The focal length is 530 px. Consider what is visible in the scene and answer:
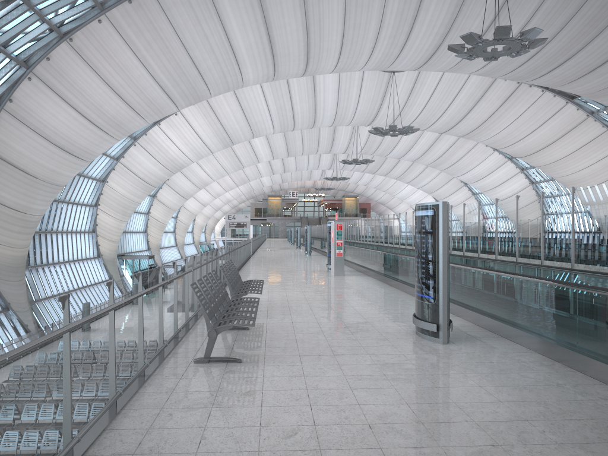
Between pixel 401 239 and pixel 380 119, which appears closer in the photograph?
pixel 401 239

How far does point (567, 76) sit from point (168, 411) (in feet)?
114

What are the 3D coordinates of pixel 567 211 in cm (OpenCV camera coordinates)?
(435, -27, 870)

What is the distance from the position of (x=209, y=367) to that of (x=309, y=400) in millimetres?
1542

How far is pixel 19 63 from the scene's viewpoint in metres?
23.2

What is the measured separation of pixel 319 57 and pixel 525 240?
2265 centimetres

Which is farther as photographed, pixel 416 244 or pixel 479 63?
pixel 479 63

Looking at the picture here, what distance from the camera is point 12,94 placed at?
24.4 metres

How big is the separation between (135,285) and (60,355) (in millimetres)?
1874

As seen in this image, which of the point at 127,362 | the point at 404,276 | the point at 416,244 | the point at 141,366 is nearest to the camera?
the point at 127,362

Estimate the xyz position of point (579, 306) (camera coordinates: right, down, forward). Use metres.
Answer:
(3.00, 0.85, 5.74)

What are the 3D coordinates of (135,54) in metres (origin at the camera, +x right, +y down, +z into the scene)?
(-8.18, -8.41, 25.49)

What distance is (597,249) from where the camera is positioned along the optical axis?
25.9ft

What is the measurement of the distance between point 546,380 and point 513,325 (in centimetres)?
208

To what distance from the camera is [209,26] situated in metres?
25.6

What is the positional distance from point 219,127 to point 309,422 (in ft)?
141

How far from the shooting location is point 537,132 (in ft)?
154

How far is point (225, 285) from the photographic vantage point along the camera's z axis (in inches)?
563

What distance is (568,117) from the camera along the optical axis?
4462 cm

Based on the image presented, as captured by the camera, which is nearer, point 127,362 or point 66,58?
point 127,362

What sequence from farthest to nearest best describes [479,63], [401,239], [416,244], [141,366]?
[479,63]
[401,239]
[416,244]
[141,366]

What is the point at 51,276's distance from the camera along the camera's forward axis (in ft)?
118

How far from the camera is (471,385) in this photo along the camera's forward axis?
16.6ft
